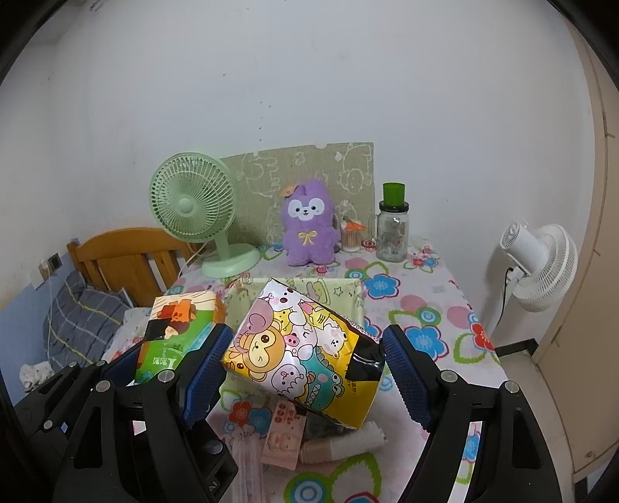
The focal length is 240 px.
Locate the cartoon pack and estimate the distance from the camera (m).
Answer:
(305,355), 0.099 m

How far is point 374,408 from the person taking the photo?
253 mm

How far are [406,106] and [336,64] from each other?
0.214 meters

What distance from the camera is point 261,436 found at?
23.3 centimetres

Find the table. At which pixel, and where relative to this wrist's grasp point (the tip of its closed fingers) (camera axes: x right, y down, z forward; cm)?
[437,309], offset (24.0, 4.6, 26.3)

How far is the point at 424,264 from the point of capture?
53.0cm

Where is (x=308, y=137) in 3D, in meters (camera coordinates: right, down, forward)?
(0.003, -0.335, 0.565)

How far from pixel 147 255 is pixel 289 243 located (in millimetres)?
624

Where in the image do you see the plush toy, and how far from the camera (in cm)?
[307,226], 56.3 cm

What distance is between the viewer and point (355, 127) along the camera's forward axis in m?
0.538

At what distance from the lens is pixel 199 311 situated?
141mm

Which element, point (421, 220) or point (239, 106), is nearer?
point (239, 106)

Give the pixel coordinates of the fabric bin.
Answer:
(350, 296)

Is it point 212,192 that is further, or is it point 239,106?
point 239,106

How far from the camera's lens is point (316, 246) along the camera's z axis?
1.851 ft

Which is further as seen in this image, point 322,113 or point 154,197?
point 322,113

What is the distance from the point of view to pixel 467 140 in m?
0.497

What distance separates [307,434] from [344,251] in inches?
18.77

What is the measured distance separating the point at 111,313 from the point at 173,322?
954 millimetres

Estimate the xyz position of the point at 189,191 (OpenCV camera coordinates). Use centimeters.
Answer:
(-24.3, -15.1, 43.1)

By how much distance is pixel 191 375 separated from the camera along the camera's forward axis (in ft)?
0.236
